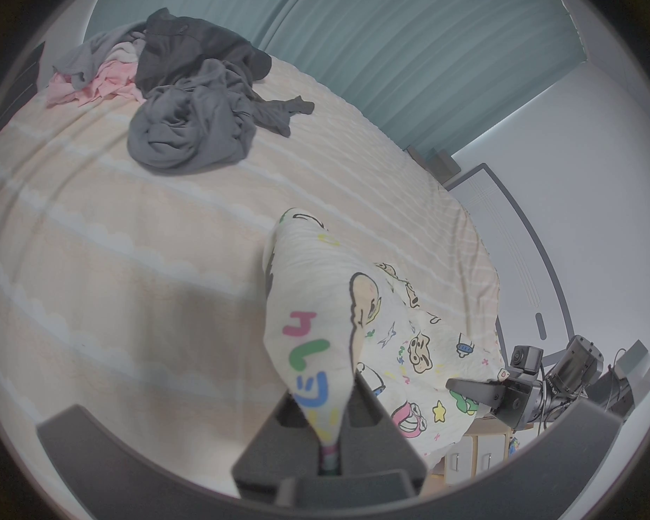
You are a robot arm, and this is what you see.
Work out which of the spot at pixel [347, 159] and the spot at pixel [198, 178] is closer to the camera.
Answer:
The spot at pixel [198, 178]
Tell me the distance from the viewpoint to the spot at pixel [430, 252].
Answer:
45.5 cm
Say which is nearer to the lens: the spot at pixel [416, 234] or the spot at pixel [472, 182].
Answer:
The spot at pixel [416, 234]
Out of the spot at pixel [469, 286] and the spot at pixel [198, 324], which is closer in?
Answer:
The spot at pixel [198, 324]
